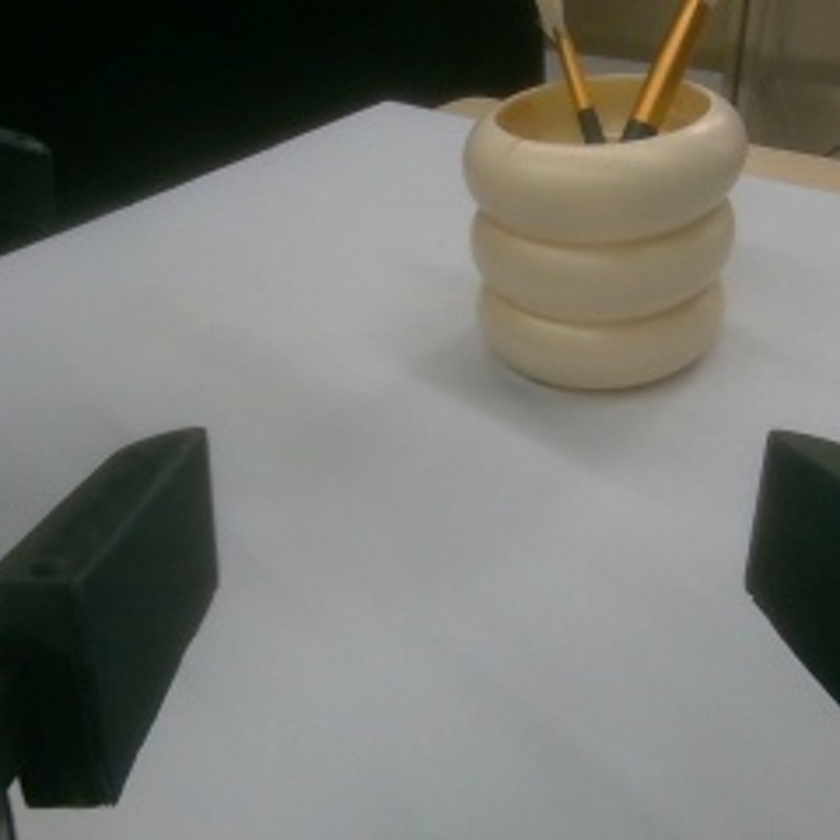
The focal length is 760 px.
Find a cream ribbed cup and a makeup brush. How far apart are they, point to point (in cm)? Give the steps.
Cream ribbed cup: at (600, 232), depth ≈ 25.8 cm
Makeup brush: at (586, 110), depth ≈ 30.3 cm
Gap across the image ≈ 6.0 cm
Depth gap = 30.3 − 25.8 = 4.5 cm
Straight-line distance = √(gap across the image² + depth gap²) = √(6.0² + 4.5²) = 7.5 cm
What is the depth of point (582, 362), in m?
0.291
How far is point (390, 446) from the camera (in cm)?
29.8
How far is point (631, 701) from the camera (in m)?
0.202
